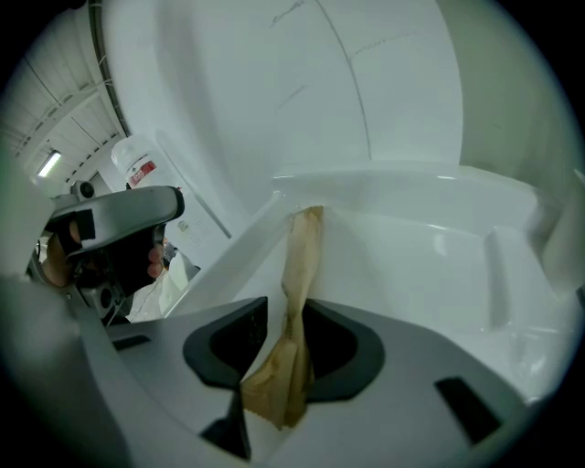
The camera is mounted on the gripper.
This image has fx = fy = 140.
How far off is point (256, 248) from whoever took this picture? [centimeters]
17.7 centimeters.
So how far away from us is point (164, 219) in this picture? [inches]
3.1 inches.
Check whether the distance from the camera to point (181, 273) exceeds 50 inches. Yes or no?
No.
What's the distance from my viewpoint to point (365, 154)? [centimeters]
13.3 centimeters.
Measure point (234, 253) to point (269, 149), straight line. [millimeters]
175 millimeters.
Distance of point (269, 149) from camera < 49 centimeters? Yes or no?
Yes.
